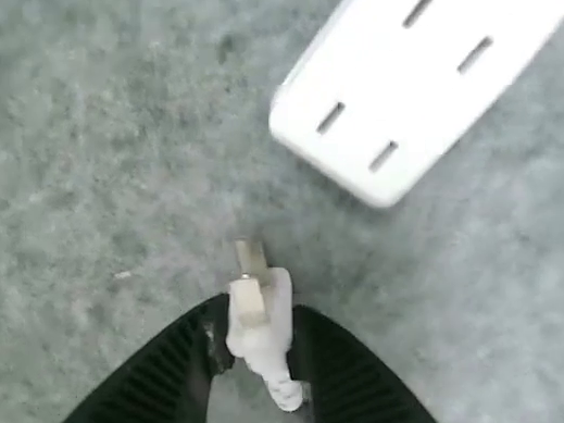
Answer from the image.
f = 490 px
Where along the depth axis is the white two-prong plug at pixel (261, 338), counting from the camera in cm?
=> 10.9
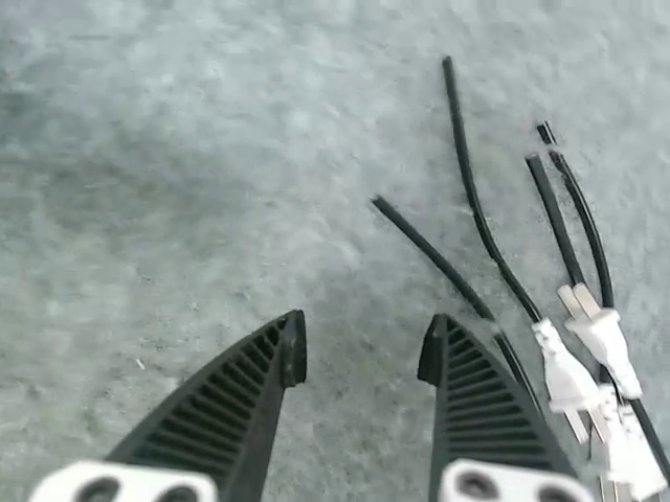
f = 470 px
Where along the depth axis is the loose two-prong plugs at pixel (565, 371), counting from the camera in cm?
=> 20.4
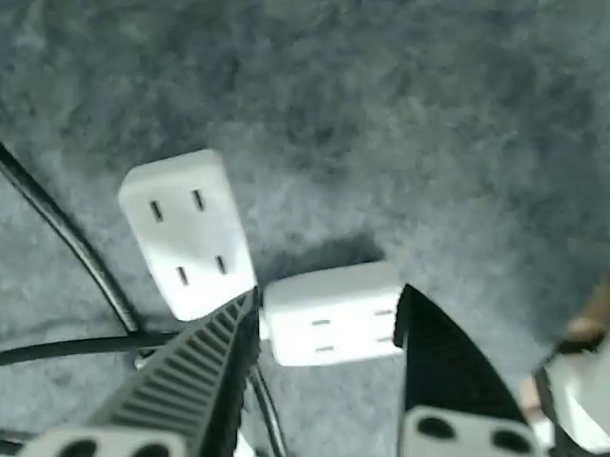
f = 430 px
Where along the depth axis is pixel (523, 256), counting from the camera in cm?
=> 17.7
